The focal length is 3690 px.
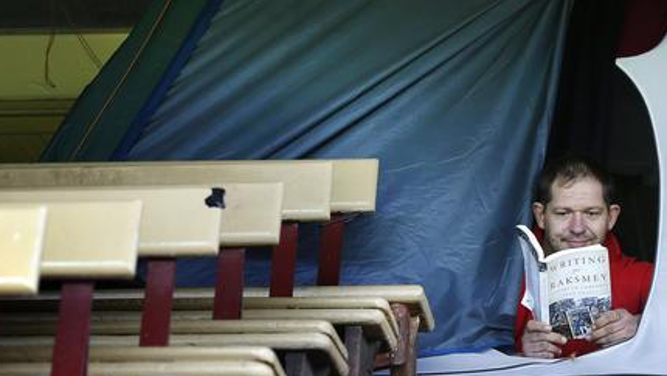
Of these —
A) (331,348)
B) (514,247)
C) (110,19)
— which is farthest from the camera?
(110,19)

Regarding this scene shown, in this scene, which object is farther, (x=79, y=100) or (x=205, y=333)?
(x=79, y=100)

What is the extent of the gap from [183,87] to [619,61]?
1308 millimetres

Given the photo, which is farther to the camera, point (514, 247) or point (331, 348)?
point (514, 247)

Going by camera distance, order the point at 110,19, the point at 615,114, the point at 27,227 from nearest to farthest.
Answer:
the point at 27,227 → the point at 615,114 → the point at 110,19

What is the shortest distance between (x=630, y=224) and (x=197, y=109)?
127 inches

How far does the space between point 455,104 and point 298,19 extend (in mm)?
628

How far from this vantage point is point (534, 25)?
36.1 feet

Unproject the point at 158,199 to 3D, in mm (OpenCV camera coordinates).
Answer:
(-315, 21, 6661)

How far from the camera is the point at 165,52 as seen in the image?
11.1 meters

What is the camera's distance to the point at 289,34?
1116 centimetres

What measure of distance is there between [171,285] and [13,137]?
9.95 meters

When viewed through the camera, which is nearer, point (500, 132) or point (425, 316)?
point (425, 316)

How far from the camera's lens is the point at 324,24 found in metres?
11.2

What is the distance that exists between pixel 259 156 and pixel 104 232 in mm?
4961

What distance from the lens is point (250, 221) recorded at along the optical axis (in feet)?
23.9

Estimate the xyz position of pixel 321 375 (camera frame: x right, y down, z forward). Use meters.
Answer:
(-0.02, 0.37, 7.36)

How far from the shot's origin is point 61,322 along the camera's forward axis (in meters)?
6.01

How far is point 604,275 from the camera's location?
9451 millimetres

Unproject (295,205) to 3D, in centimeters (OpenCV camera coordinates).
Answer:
(-8, 4, 819)

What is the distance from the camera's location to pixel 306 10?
36.8ft

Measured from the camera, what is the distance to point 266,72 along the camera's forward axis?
11.1 m

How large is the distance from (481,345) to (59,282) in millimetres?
4100
